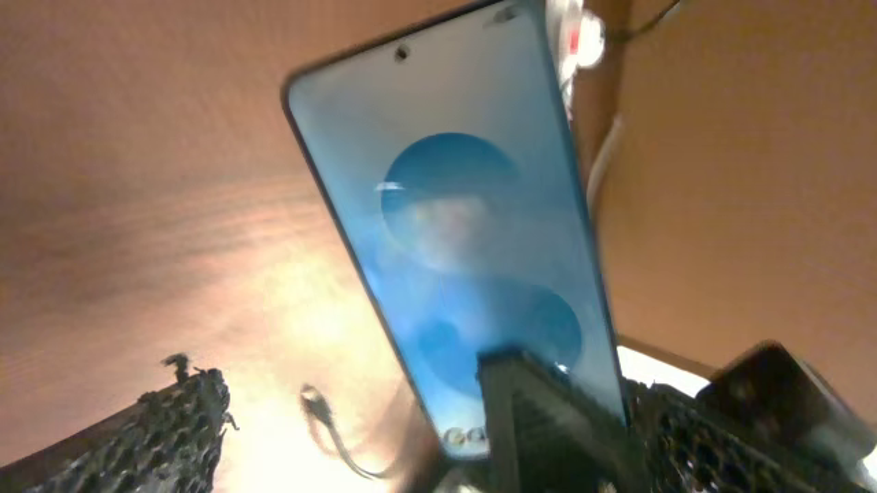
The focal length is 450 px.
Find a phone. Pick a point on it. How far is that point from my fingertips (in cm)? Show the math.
Where the fingertips would meet: pixel (435, 405), depth ≈ 9.5 cm
Phone: pixel (428, 115), depth ≈ 11.9 cm
Forward = object depth - fingertip depth = 11.9 - 9.5 = 2.4 cm
Right of the fingertips ≈ -0.2 cm
Down from the fingertips ≈ -6.9 cm
Distance = √(forward² + right² + down²) = √(2.4² + (-0.2)² + (-6.9)²) = 7.3 cm
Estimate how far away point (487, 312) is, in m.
0.139
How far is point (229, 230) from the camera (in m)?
0.229
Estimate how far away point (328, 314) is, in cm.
30.7
